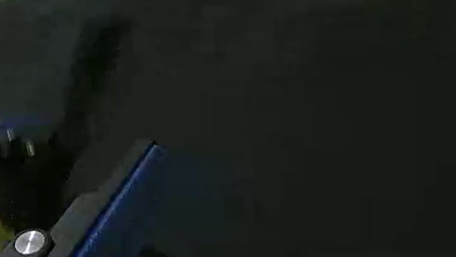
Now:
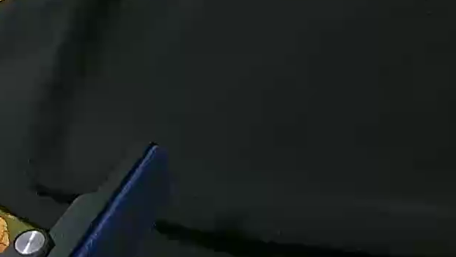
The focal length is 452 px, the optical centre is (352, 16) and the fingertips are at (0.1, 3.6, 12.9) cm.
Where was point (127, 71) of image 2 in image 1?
[124, 107]
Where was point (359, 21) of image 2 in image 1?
[344, 100]
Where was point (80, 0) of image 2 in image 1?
[76, 26]
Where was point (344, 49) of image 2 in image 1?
[329, 124]
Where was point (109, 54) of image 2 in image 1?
[106, 87]
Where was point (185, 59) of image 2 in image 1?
[181, 108]
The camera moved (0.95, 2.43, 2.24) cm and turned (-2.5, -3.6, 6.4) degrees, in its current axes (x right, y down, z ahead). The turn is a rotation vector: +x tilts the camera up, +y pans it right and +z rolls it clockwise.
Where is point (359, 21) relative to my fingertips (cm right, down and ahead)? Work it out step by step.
Same point in image 1: (344, 100)
Lens distortion: small
With the camera's turn undone = (344, 100) rotated by (2.5, 3.6, -6.4) degrees = (381, 79)
Disparity in y = 79 - 21 = 58 px
Pixels from centre = 79 - 16 = 63 px
Depth = (focal length × move down - pixels from centre × move ahead) / disparity = (452 × 2.43 - 63 × 2.24) / 58 = (1098.36 - 141.12) / 58 = 957.24 / 58 = 16.5 cm
Right of the camera = (x - centre x) × depth / focal length = (359 - 352) × 16.5 / 452 = 0.3 cm
Down from the camera = (y - centre y) × depth / focal length = (21 - 16) × 16.5 / 452 = 0.2 cm
Offset = (right, down, depth) - fingertips = (0.3, 0.2, 16.5) - (0.1, 3.6, 12.9) = (0.2, -3.4, 3.6) cm
Would the fingertips close on that exact spot? no
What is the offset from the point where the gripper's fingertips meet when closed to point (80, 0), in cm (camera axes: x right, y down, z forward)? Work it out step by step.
Same point in image 1: (76, 26)
Lens distortion: large, but it mostly cancels out here
With the camera's turn undone = (76, 26) rotated by (2.5, 3.6, -6.4) degrees = (116, 34)
Disparity in x = 116 - 80 = 36 px
Pixels from centre = 116 - 352 = -236 px
Depth = (focal length × move right - pixels from centre × move ahead) / disparity = (452 × 0.95 - (-236) × 2.24) / 36 = (429.4 - (-528.64)) / 36 = 958.04 / 36 = 26.6 cm
Right of the camera ≈ -18.4 cm
Down from the camera ≈ -1.1 cm
Offset = (right, down, depth) - fingertips = (-18.4, -1.1, 26.6) - (0.1, 3.6, 12.9) = (-18.5, -4.7, 13.7) cm
Would the fingertips close on that exact spot? no
